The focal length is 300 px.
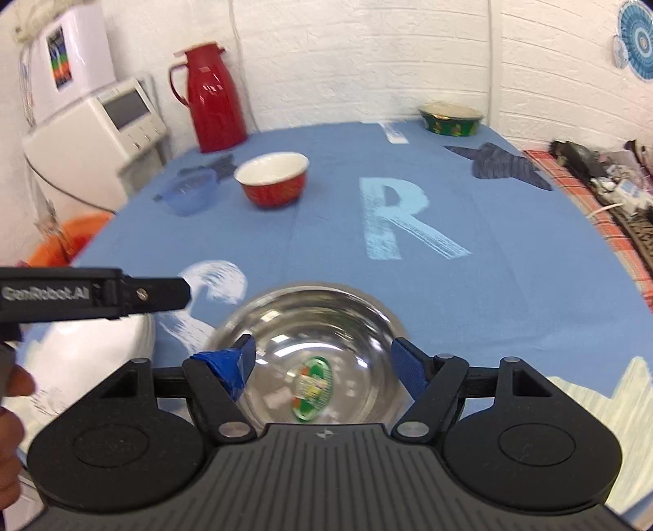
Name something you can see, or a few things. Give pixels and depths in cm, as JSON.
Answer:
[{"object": "steel bowl", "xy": [309, 351], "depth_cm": 24.3}]

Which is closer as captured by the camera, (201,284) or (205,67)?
(201,284)

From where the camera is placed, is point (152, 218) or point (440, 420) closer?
point (440, 420)

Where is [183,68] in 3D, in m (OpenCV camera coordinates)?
(-0.397, -0.550, 0.646)

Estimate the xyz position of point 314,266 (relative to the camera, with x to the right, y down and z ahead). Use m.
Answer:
(-0.012, 0.000, 0.328)

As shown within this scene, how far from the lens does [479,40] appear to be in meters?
0.55

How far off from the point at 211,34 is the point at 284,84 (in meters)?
0.26

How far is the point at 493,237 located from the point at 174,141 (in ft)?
2.94

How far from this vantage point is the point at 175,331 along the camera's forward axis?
0.914ft

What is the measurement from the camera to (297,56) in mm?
645

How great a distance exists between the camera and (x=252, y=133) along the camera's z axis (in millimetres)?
792

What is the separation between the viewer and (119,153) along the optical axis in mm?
591

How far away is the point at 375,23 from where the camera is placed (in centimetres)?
57.0

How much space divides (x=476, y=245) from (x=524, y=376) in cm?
27.8

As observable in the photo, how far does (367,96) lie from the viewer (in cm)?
70.7

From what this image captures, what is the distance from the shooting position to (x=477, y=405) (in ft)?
0.56

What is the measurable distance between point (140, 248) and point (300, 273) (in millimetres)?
275
